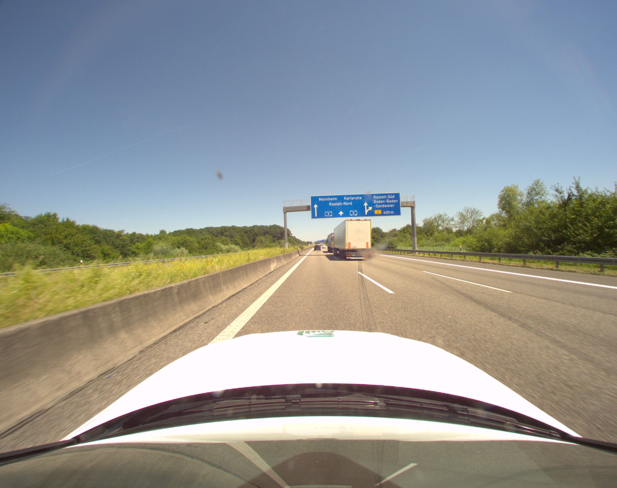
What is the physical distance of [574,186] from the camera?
1663 cm

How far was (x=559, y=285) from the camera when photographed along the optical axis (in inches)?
321

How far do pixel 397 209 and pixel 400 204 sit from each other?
0.88m

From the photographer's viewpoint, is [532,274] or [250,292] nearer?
[250,292]

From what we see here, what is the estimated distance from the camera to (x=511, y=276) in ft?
34.5

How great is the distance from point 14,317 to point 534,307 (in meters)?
9.10

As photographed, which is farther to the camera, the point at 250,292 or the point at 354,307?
the point at 250,292

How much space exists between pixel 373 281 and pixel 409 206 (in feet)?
97.2

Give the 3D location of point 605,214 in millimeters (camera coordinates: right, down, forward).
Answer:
(18914, -1776, 14926)

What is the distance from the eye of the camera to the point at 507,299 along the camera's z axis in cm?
621

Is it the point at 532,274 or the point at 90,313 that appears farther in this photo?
the point at 532,274

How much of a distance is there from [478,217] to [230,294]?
66.8 m

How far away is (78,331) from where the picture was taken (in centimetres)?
269

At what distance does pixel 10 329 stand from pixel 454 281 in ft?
37.2

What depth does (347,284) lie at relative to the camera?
897cm

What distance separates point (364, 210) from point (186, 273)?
31.3 m

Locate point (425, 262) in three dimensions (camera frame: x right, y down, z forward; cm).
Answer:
(920, 164, 1885)

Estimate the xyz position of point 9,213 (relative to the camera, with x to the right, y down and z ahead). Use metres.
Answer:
(-56.88, -5.45, 43.34)

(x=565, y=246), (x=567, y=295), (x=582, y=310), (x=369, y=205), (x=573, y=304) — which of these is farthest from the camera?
(x=369, y=205)

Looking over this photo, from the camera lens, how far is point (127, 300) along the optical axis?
3450 millimetres

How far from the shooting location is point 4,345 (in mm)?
2072

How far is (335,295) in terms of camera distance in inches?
276

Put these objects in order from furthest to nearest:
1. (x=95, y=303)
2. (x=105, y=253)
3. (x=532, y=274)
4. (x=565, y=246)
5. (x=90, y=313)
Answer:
(x=105, y=253) > (x=565, y=246) > (x=532, y=274) > (x=95, y=303) > (x=90, y=313)
